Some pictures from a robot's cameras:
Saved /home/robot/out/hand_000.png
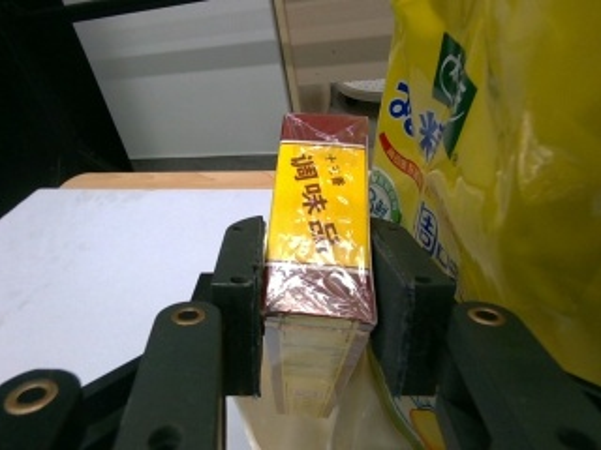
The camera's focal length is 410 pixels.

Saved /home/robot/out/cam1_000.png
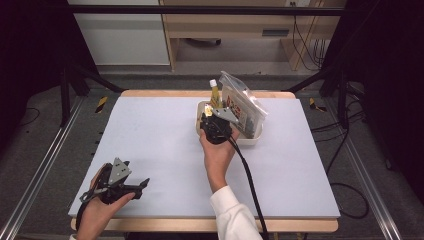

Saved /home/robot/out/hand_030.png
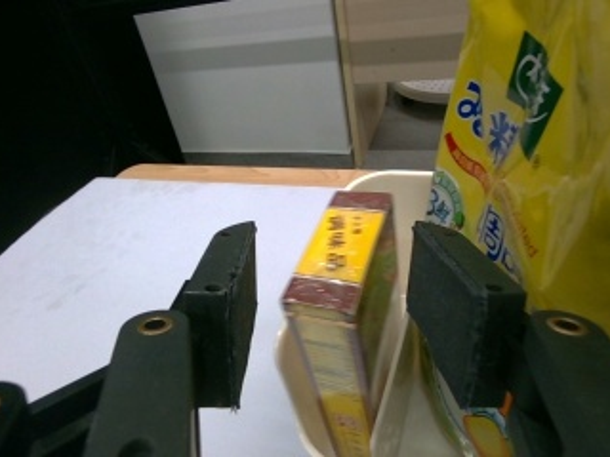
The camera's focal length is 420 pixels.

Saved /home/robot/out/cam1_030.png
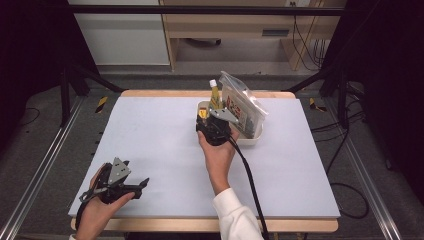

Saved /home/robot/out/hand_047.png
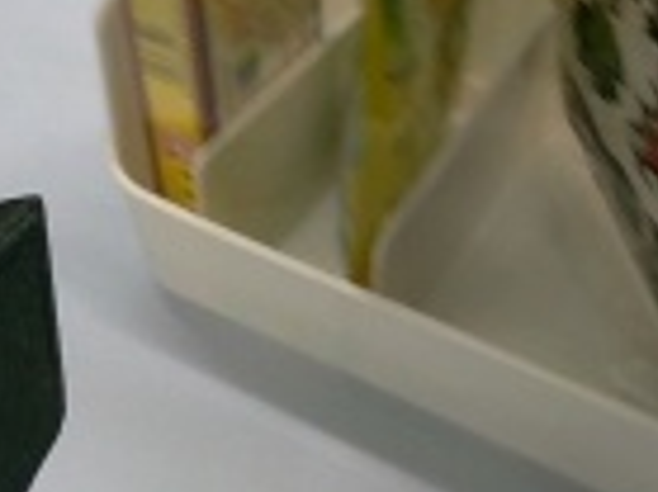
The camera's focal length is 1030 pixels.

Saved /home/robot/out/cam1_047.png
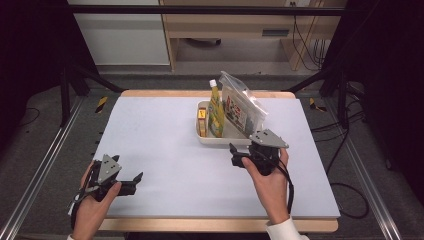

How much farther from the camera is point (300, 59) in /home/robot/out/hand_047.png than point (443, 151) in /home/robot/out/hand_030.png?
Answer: 13.4 centimetres
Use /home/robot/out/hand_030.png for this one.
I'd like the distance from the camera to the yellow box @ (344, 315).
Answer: ~12.0 centimetres
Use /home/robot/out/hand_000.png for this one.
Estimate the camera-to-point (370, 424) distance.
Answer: ~20.8 centimetres
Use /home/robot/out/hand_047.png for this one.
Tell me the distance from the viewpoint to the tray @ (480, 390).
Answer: ~25.4 centimetres
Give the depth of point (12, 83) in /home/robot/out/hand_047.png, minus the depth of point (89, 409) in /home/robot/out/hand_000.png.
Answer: 32.9 centimetres
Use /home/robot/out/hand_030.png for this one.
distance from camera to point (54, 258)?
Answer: ~38.1 centimetres
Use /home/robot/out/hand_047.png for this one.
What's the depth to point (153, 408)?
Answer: ~29.0 centimetres
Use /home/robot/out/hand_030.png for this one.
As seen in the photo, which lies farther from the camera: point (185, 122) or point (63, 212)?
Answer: point (185, 122)
